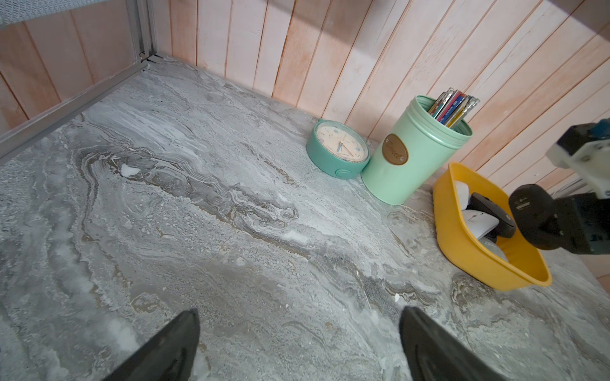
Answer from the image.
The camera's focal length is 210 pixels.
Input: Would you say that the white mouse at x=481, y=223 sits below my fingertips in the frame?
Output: No.
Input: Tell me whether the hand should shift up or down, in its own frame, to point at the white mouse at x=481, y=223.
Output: Shift down.
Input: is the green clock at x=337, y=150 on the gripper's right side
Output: Yes.
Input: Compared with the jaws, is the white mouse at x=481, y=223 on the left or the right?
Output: Right for the white mouse at x=481, y=223.
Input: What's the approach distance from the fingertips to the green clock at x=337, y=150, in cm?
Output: Looks like 32.5 cm.
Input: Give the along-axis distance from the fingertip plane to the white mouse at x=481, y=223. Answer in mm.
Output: Roughly 244 mm.
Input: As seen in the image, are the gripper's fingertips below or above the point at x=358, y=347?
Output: In the image, the gripper's fingertips are above the point at x=358, y=347.
